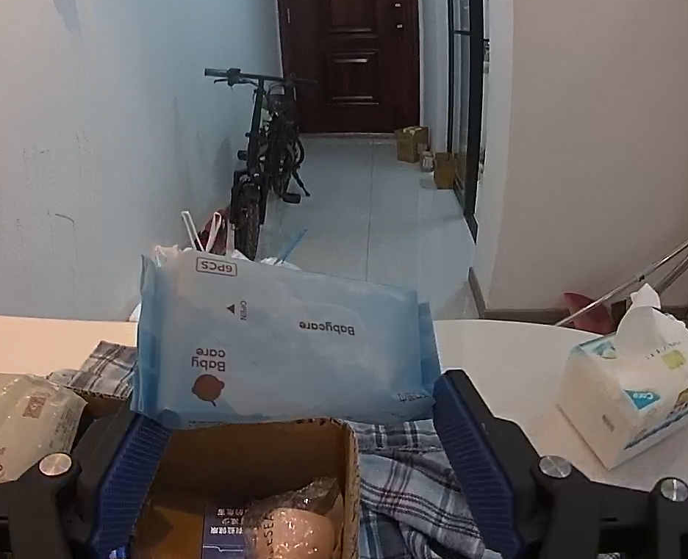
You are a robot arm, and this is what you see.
The spot at 323,183 is how far from the camera (cm)? Leave out the unit.
Answer:
292.1
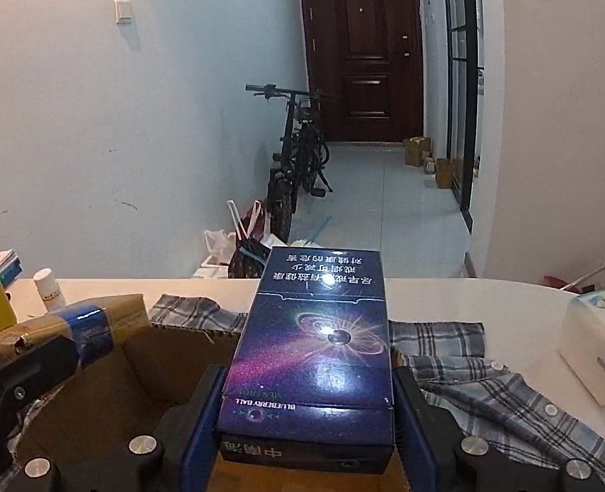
The spot at 356,219 is how far from the camera (cm)? Leave out the unit.
Answer:
230.8
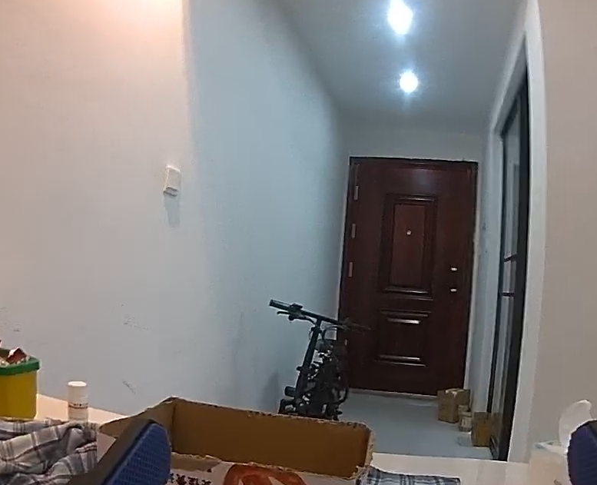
The spot at 341,71 is how far from the camera (cm)? Leave out the unit.
Answer:
321.8
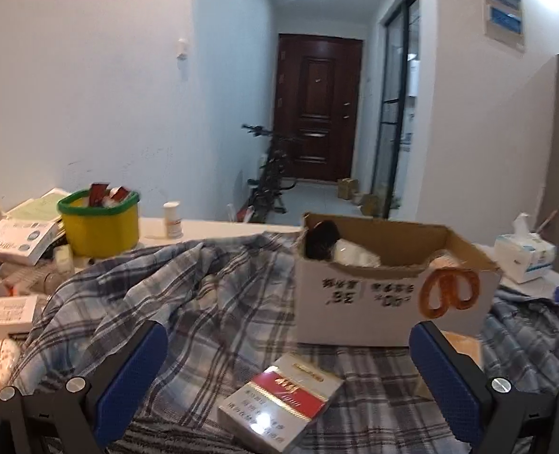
The spot at 145,285 is how far from the camera (cm)? Leave out the unit.
Answer:
30.1
